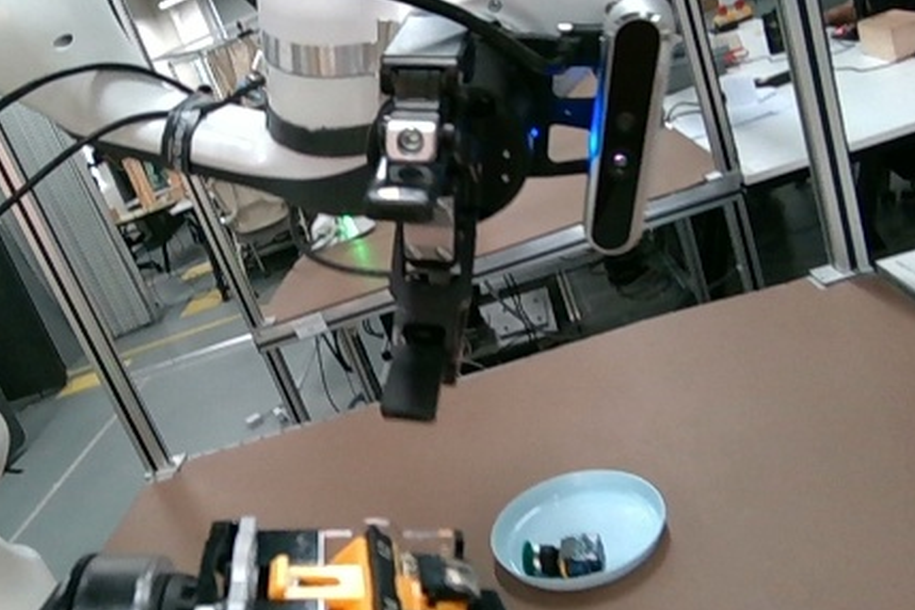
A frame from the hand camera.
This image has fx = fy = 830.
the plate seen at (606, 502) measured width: 7 inches
